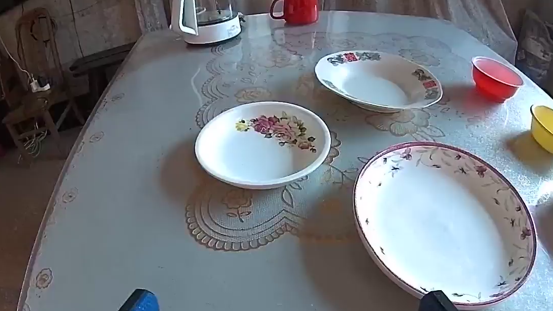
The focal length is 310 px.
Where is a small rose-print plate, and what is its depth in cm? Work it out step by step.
Pixel: (263, 145)
Endpoints: (194, 145), (331, 145)
Size in the image = 331 - 194 = 137 px
Physical size ≈ 15.3 cm
Distance = focal length · physical size / size in the image = 310 · 15.3 / 137 = 34.6 cm
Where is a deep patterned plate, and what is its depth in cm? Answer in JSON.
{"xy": [377, 81], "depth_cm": 48.3}
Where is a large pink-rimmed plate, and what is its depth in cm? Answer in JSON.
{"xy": [443, 221], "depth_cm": 29.4}
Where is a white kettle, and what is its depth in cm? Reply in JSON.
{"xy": [207, 7], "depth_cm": 55.9}
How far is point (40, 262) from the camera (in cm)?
26.6
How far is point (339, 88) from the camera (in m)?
0.448
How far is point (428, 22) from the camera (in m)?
0.779
